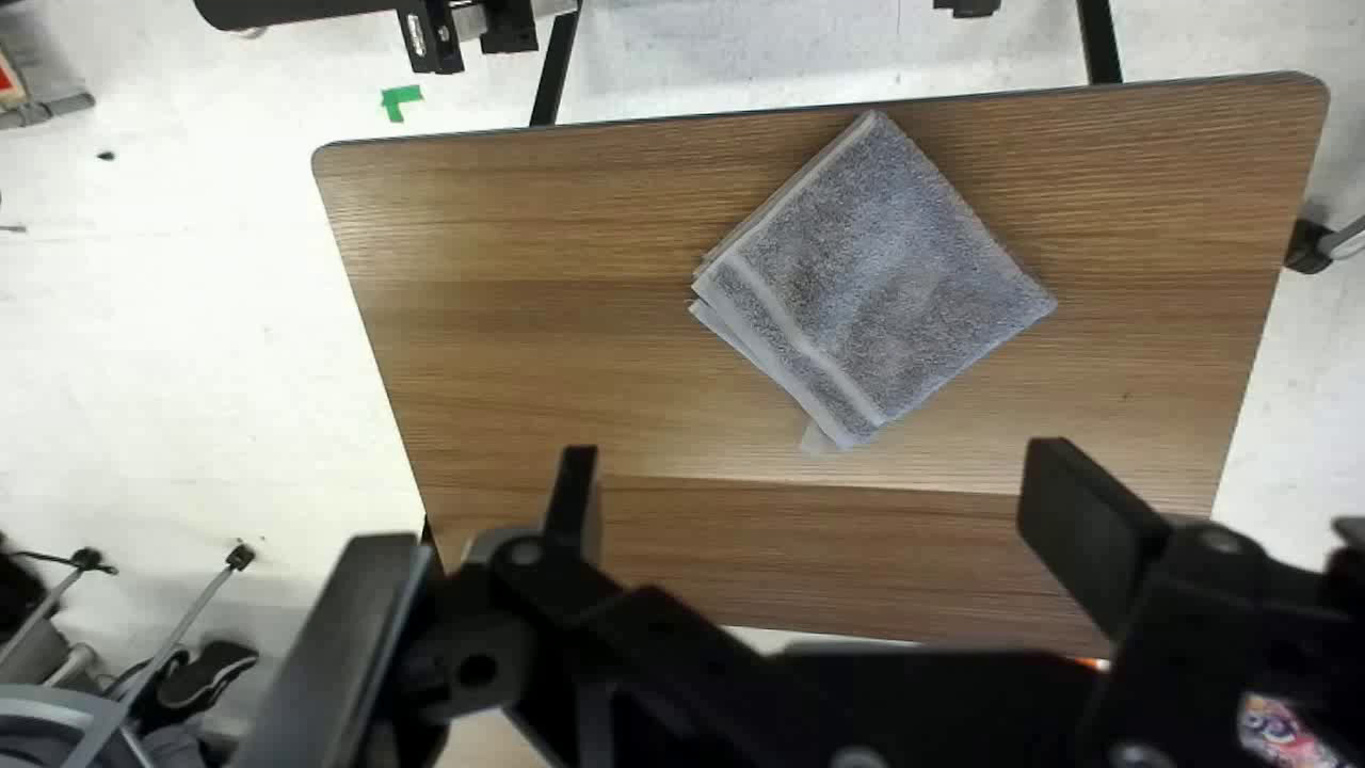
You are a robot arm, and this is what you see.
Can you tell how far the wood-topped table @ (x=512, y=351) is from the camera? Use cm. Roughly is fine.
62 centimeters
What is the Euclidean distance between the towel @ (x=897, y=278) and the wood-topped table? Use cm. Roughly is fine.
30 centimeters
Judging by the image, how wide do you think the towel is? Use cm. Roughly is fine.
17 centimeters
